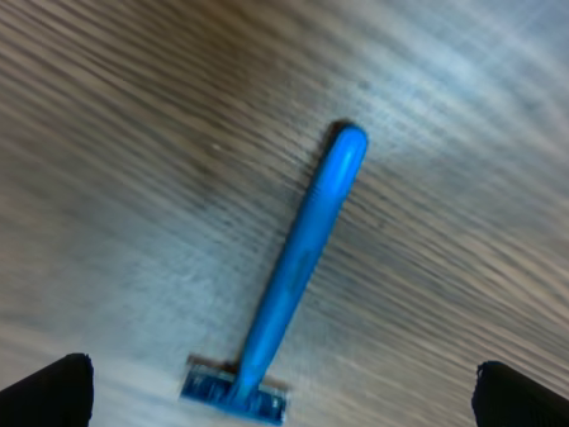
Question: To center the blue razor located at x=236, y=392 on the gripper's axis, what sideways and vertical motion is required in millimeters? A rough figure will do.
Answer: 17 left / 45 down

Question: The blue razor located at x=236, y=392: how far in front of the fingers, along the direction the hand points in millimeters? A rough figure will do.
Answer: 36

